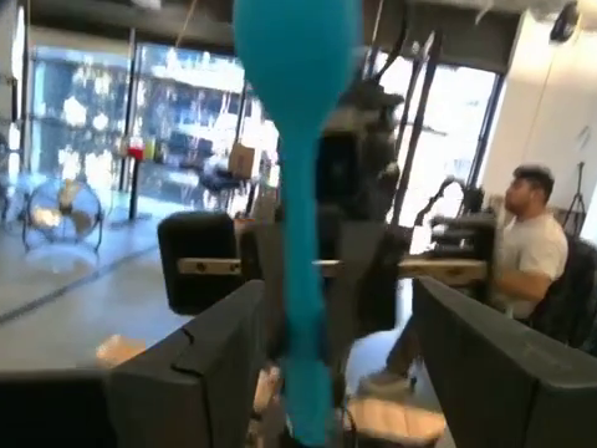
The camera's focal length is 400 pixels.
To center the blue spoon on the tool axis, the gripper moves 1.3 cm to the left and 6.9 cm up.
To be level with the blue spoon, the gripper must still advance 4.1 cm.
